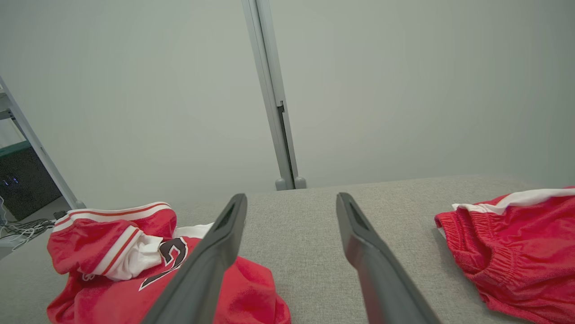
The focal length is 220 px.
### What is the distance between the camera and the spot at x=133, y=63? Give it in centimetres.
The scene depth at the spot at x=133, y=63 is 69.6 cm.

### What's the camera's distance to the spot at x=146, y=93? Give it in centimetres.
From the lens, the spot at x=146, y=93 is about 73.1 cm away.

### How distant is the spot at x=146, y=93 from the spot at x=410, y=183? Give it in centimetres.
The actual distance between the spot at x=410, y=183 and the spot at x=146, y=93 is close to 82.5 cm.

